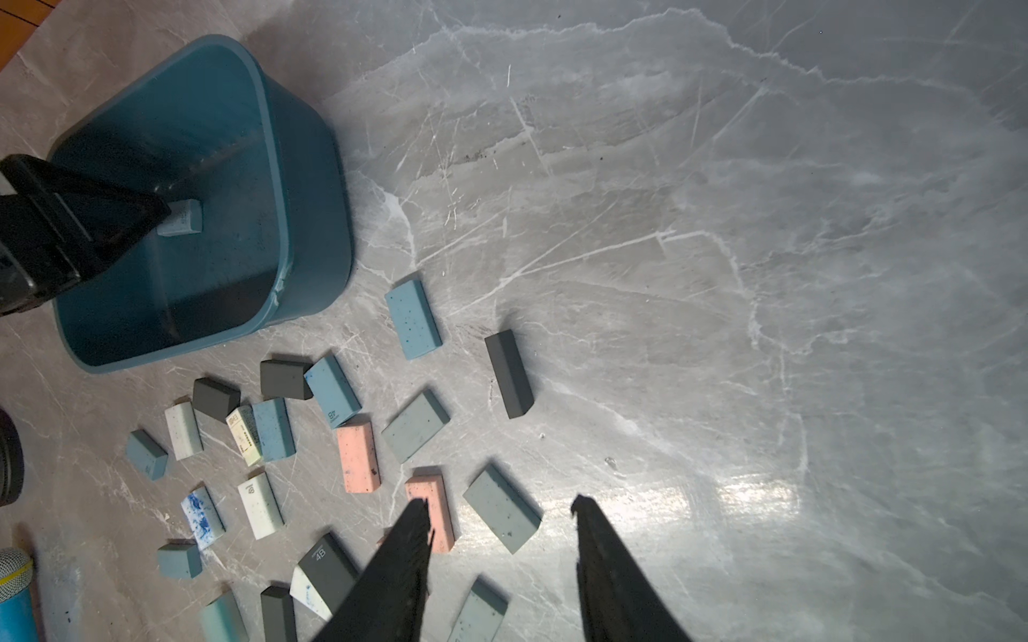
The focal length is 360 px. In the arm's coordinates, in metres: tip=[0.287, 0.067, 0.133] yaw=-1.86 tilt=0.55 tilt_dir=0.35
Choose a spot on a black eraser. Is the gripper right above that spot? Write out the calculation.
Black eraser: at (508, 373)
Spot straight below the gripper: (577, 400)
Error right in the image ≈ -0.034 m
Error up in the image ≈ 0.017 m
Image right, in the arm's axes = (cos(yaw), sin(yaw)) = (cos(-1.86), sin(-1.86)) = (-0.285, -0.958)
Image up, in the arm's axes = (-sin(yaw), cos(yaw)) = (0.958, -0.285)
Move = error right × image right + error up × image up = -0.034 × (-0.285, -0.958) + 0.017 × (0.958, -0.285) = (0.026, 0.028) m
Target = tip + move = (0.287, 0.067) + (0.026, 0.028) = (0.313, 0.095) m
Length of the move = √(0.026² + 0.028²) = 0.038 m
Lined up (within 0.02 m)? 0.038 ≥ 0.02, so no
